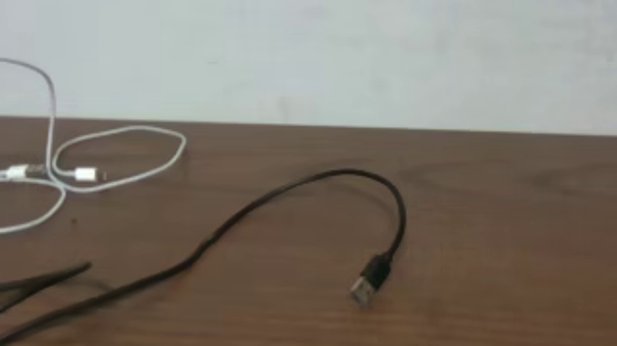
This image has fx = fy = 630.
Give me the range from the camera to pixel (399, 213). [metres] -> It's roughly 0.475 m from the lens.
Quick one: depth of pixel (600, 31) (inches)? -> Approximately 22.0 in.
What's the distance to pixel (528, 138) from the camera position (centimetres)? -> Pixel (528, 138) sits about 59.5 cm away.
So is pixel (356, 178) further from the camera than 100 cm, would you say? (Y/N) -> N
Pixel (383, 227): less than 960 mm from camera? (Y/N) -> Y
